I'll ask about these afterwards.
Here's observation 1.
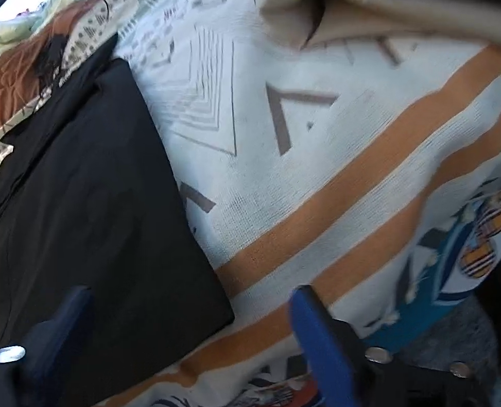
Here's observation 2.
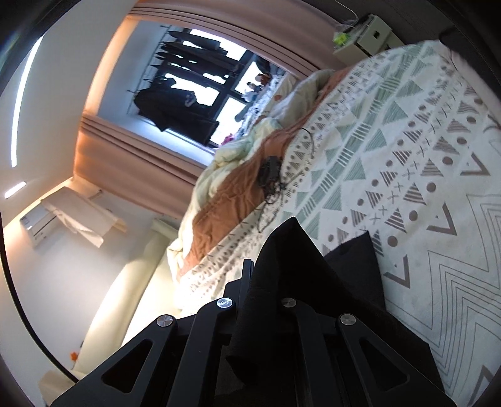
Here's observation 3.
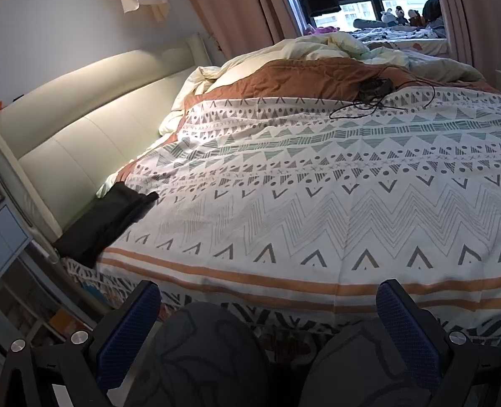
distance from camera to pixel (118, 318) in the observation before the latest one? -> Pixel (118, 318) in the observation before the latest one sits about 99.1 centimetres away.
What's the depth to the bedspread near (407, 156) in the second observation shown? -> It's about 22.1 centimetres away.
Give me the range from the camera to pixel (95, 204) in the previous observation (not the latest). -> Its depth is about 148.0 centimetres.
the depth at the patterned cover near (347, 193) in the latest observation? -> It's roughly 50.0 centimetres from the lens.
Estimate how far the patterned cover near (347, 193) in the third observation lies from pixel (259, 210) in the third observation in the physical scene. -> approx 18.9 centimetres
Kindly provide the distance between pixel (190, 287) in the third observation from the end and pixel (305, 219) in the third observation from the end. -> 6.5 centimetres or so.
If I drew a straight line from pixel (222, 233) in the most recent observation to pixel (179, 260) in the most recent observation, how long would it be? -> Around 10.5 centimetres.
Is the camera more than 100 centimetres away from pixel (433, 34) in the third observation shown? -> yes
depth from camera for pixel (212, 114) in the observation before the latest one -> Somewhere near 211.6 centimetres.
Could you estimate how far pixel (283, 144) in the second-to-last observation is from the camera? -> It's about 71.2 centimetres away.
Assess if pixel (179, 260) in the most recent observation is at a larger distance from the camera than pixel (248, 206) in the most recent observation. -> no
